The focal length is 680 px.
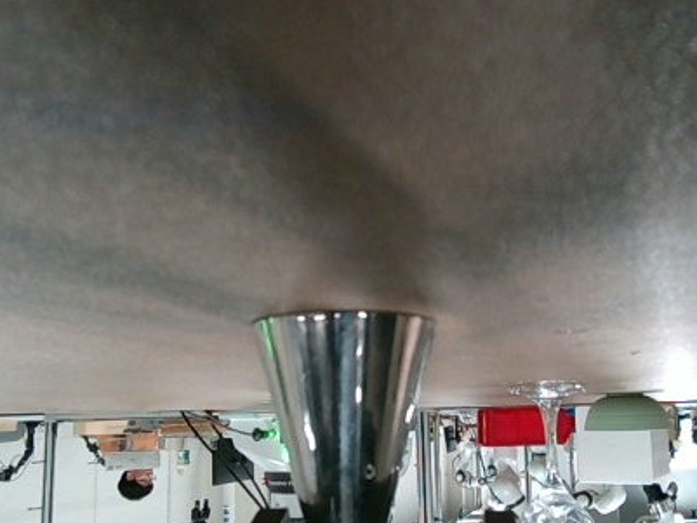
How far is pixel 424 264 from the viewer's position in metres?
0.094

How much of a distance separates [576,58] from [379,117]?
14 mm

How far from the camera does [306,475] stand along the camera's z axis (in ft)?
0.453

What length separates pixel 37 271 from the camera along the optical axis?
9.6cm

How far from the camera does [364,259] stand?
9.2 centimetres

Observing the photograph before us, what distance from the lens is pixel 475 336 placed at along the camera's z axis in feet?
0.584

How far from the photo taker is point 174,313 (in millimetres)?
134

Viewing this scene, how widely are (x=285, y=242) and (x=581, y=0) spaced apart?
51 millimetres

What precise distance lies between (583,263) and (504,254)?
0.014 metres

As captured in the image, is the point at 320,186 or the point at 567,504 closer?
the point at 320,186

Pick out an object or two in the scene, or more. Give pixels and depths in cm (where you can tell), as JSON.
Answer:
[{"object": "glass", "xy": [557, 518]}, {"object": "upright silver metal jigger", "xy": [343, 414], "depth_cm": 13.5}]

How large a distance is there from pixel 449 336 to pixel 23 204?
12.6cm

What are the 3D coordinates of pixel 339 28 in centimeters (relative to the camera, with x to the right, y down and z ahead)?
(0.0, -1.3, 3.9)

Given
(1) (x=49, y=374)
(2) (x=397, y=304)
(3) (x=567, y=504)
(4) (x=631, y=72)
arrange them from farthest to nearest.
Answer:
(3) (x=567, y=504) → (1) (x=49, y=374) → (2) (x=397, y=304) → (4) (x=631, y=72)

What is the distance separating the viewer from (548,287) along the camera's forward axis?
11.1 centimetres

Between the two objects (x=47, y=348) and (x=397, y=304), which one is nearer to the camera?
(x=397, y=304)

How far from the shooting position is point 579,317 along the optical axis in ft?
0.483

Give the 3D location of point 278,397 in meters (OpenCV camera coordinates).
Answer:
(-0.015, 0.029, 0.145)
